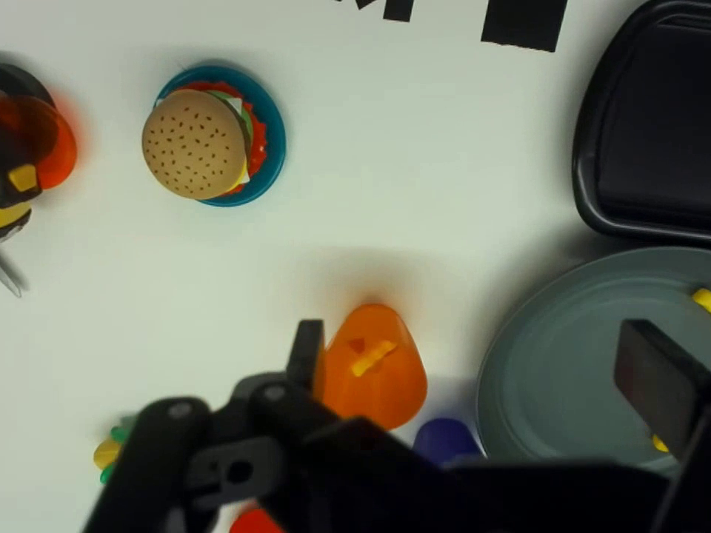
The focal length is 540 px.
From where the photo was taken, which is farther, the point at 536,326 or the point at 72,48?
the point at 536,326

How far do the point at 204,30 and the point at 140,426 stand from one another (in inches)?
12.96

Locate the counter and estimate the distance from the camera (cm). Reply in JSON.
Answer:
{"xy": [406, 184], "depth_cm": 39.8}

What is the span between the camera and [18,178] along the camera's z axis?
360 mm

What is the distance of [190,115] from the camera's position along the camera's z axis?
0.327 meters

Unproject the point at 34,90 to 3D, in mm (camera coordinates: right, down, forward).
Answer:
(-223, -122, 381)

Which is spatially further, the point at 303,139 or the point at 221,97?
the point at 303,139

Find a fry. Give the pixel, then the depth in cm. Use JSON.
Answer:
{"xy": [373, 359], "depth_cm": 37.7}

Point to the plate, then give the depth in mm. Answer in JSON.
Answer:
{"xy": [563, 385], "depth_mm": 444}

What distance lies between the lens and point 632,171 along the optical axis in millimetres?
371

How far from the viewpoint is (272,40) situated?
1.203 ft

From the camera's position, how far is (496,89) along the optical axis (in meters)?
0.369

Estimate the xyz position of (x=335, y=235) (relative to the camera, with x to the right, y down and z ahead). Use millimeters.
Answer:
(-16, -24, 416)

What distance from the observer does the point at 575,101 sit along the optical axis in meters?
0.368

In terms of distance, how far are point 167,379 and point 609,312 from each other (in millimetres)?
372

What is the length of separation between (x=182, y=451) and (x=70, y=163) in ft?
1.177

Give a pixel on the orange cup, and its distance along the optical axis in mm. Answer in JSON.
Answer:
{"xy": [381, 393], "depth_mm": 376}

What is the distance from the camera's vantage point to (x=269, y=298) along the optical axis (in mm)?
441

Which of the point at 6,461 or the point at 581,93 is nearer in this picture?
the point at 581,93

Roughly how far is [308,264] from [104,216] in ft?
0.528

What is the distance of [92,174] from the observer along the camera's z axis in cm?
41.1
